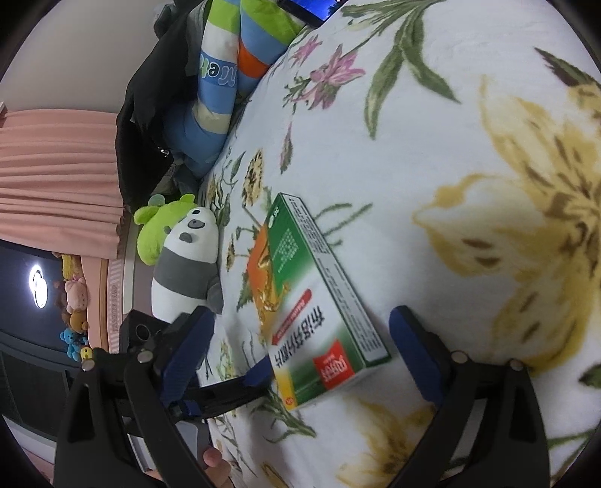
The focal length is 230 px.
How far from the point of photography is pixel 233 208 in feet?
1.13

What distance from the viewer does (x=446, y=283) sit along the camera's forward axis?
0.08 metres

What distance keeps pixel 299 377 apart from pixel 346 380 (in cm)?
4.0

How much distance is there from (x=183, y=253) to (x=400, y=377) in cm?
32.0

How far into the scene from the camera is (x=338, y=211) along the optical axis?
0.14 metres

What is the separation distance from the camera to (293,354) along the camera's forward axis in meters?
0.13

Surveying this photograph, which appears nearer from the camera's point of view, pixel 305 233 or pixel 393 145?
pixel 393 145

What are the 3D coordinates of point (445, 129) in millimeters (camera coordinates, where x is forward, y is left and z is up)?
(84, -68, 55)

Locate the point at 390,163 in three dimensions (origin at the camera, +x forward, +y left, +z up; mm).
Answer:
(113, -48, 44)

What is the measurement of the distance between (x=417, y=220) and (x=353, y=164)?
6.0 centimetres

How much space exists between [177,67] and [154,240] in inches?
13.00

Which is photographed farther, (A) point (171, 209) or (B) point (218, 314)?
(A) point (171, 209)

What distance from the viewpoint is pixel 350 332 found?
0.320 feet

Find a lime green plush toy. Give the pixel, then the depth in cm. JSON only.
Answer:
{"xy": [157, 232], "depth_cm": 38.0}

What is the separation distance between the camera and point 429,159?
0.09 metres

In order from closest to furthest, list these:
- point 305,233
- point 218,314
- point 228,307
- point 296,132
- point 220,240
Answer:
point 305,233 < point 296,132 < point 228,307 < point 218,314 < point 220,240

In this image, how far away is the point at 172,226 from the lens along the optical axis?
37.3cm

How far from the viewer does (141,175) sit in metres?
0.39
